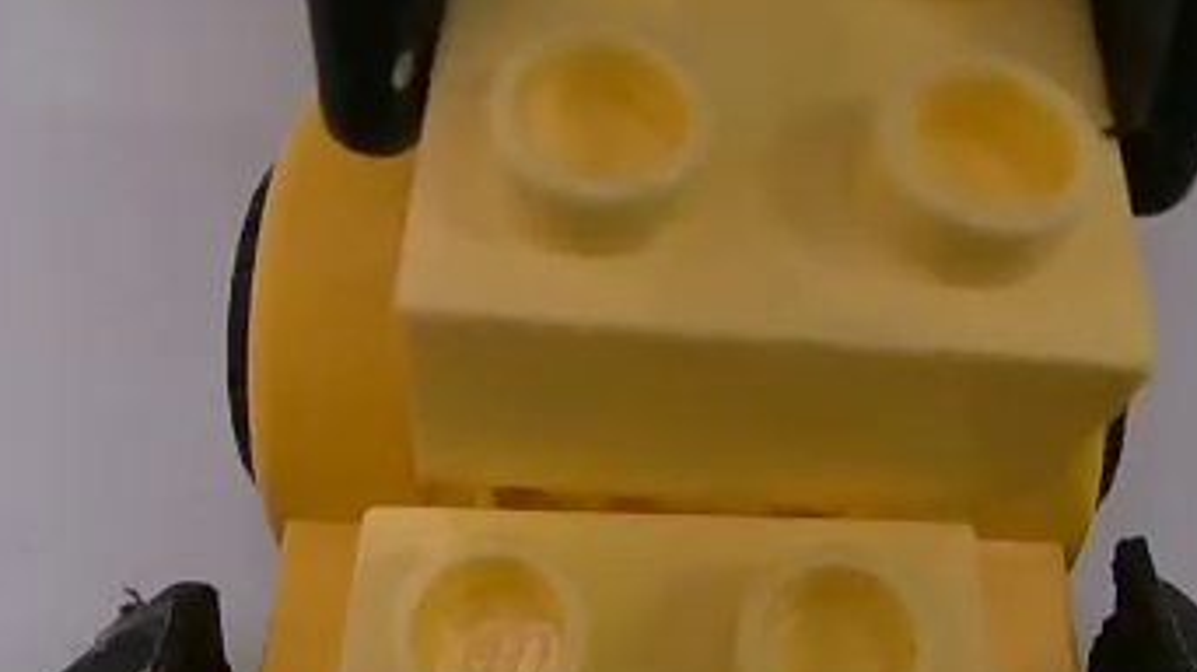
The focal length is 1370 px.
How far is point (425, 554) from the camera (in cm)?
6.6
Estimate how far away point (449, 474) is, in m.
0.069
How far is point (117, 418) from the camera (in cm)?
11.6
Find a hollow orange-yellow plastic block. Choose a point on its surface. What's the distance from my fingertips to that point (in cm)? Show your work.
Where the fingertips would meet: at (635, 670), depth ≈ 9.5 cm
Hollow orange-yellow plastic block: at (764, 232), depth ≈ 6.1 cm
Ahead = object depth - fingertip depth = 6.1 - 9.5 = -3.4 cm
Right of the fingertips ≈ 0.6 cm
Down from the fingertips ≈ -3.2 cm
Straight-line distance = √(ahead² + right² + down²) = √((-3.4)² + 0.6² + (-3.2)²) = 4.7 cm
